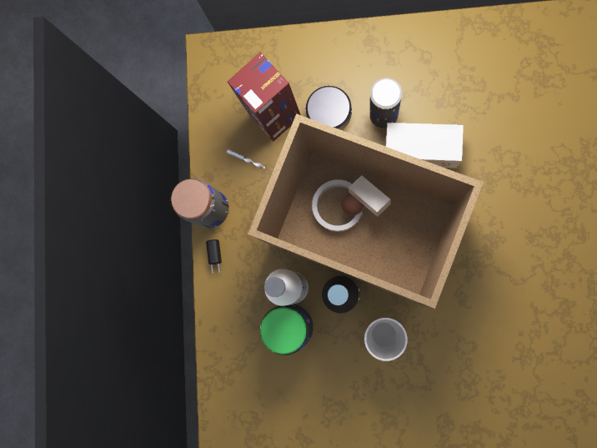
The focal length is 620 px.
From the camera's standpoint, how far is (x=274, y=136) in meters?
1.161

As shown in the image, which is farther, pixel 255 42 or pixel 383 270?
pixel 255 42

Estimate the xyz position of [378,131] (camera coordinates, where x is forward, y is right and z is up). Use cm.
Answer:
(116.4, 15.0, 17.4)

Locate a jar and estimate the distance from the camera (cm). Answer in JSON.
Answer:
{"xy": [199, 203], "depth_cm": 104.2}

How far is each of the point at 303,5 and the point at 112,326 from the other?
846mm

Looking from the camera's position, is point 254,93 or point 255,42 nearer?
point 254,93

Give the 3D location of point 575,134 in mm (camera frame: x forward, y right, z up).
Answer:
(1124, 504, 162)

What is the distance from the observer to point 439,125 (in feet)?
3.566

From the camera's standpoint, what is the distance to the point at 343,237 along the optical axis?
1.147m

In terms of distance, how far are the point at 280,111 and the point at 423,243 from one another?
35.0cm

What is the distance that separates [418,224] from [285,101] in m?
0.330

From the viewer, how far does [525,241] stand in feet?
3.655

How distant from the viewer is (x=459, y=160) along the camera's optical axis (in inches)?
42.41

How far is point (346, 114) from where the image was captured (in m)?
1.138

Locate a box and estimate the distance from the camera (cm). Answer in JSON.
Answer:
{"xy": [265, 96], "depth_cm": 99.1}

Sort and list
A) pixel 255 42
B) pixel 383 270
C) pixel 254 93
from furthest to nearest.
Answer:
pixel 255 42 → pixel 383 270 → pixel 254 93

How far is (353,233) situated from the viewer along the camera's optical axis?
3.758 ft

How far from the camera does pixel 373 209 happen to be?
106.1cm

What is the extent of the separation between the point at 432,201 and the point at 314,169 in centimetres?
22.5
